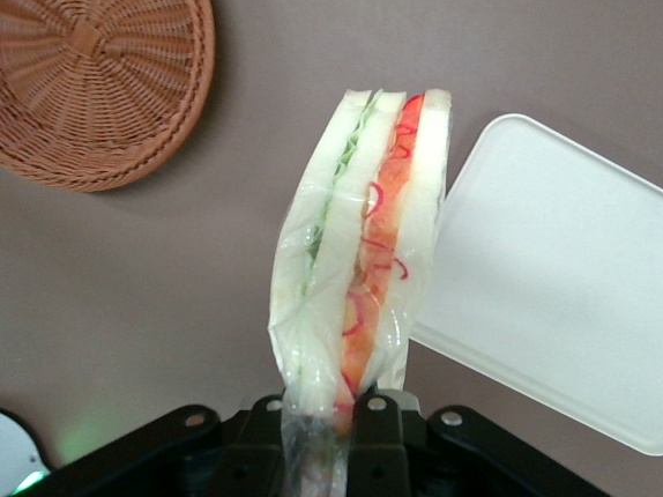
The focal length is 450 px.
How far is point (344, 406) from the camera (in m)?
0.118
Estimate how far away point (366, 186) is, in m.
0.156
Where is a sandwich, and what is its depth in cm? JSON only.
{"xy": [364, 254], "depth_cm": 14.1}
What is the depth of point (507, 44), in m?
0.434
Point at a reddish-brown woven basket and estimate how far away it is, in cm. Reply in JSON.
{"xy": [99, 59], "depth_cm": 44.9}
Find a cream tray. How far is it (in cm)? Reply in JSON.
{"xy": [579, 288], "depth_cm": 48.1}
